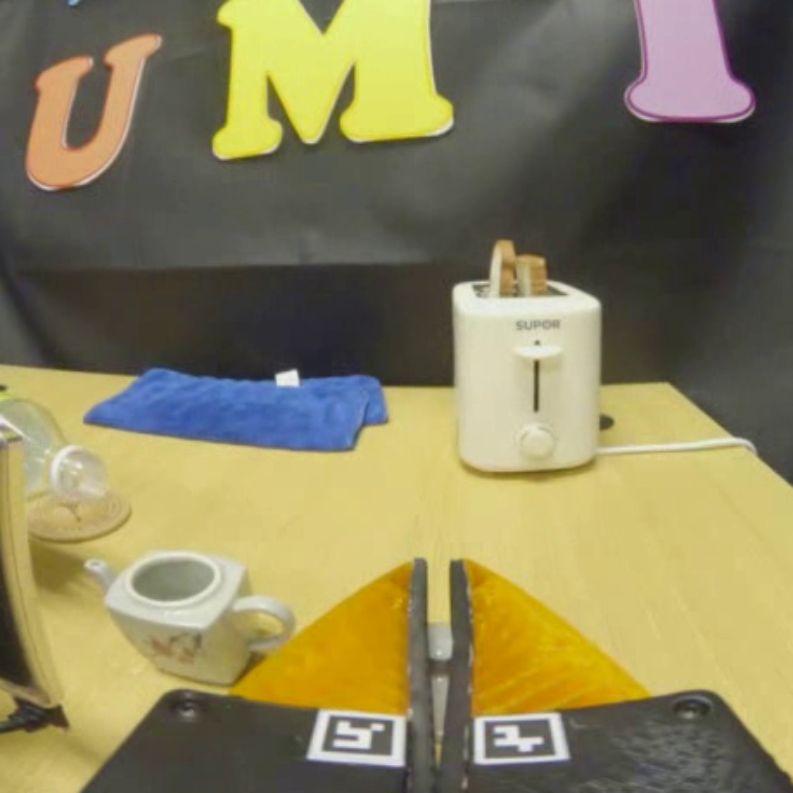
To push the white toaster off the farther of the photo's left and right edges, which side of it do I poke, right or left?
right
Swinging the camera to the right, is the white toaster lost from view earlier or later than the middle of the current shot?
later
